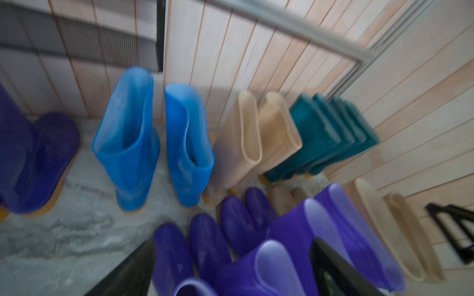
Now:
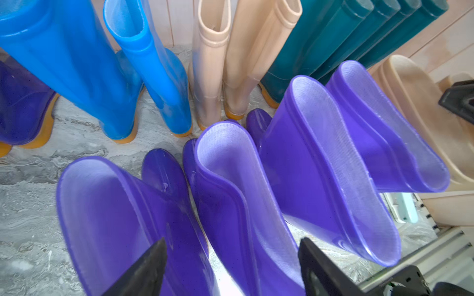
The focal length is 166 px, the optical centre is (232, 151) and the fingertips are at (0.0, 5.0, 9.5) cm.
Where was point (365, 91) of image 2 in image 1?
[346, 208]
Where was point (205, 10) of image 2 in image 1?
[246, 145]
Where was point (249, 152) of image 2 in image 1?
[289, 266]
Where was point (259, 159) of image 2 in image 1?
[293, 269]
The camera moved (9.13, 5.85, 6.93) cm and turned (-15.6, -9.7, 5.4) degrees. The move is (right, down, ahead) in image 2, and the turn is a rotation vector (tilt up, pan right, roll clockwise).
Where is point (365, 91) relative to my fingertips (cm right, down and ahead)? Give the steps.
Match in image 1: (346, 208)
Lens distortion: small, but non-square pixels can throw off triangulation
Depth ≈ 18.7 cm
Right of the camera ≈ 15.1 cm
Down from the camera ≈ -6.3 cm
Offset = (right, down, depth) − fingertips = (15.1, -6.3, 18.7) − (0.0, 5.0, 9.5) = (15.1, -11.3, 9.2) cm
Would closing now pinch that exact spot? no
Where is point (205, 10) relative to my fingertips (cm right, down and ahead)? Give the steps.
Match in image 1: (246, 145)
Lens distortion: small, but non-square pixels can throw off triangulation
Depth ≈ 18.8 cm
Right of the camera ≈ -3.1 cm
Down from the camera ≈ -15.0 cm
Offset = (right, down, depth) − fingertips = (-3.1, -15.0, 18.8) − (0.0, 5.0, 9.5) = (-3.1, -20.0, 9.3) cm
Would closing now pinch that exact spot? no
